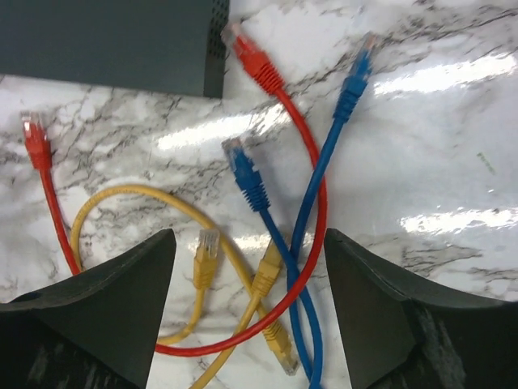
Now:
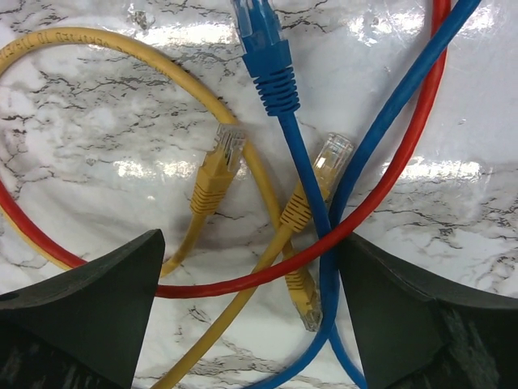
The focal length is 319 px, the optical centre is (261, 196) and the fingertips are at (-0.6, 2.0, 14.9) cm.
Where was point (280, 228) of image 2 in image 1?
[252, 295]
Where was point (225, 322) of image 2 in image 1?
[218, 364]
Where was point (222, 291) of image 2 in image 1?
[219, 348]
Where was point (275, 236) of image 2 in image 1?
[250, 301]
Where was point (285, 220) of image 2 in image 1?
[254, 289]
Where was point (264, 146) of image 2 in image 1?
[231, 240]
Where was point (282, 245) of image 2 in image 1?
[255, 308]
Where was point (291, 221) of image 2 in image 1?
[258, 290]
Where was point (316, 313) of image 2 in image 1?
[292, 360]
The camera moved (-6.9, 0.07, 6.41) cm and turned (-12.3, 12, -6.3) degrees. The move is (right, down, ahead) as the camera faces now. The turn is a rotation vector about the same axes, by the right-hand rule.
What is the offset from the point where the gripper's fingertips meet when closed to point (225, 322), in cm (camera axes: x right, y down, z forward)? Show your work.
Match in image 1: (218, 364)
Lens distortion: small
Corrected for the turn = (218, 364) rotated by (12.3, -12, 6.3) degrees = (139, 282)
Parallax in x = 139 - 225 = -86 px
Pixels from centre = 139 - 261 = -122 px
Depth = (focal length * move right - pixels from centre * move ahead) / parallax = (319 * (-6.9) - (-122) * 6.41) / (-86) = (-2201.1 - (-782.02)) / (-86) = -1419.08 / (-86) = 16.5 cm
Right of the camera = (x - centre x) * depth / focal length = (225 - 261) * 16.5 / 319 = -1.9 cm
Down from the camera = (y - centre y) * depth / focal length = (322 - 196) * 16.5 / 319 = 6.5 cm
Offset = (right, down, depth) - fingertips = (-1.9, 6.5, 16.5) - (-0.6, 2.0, 14.9) = (-1.3, 4.5, 1.6) cm
Between the fingers? no
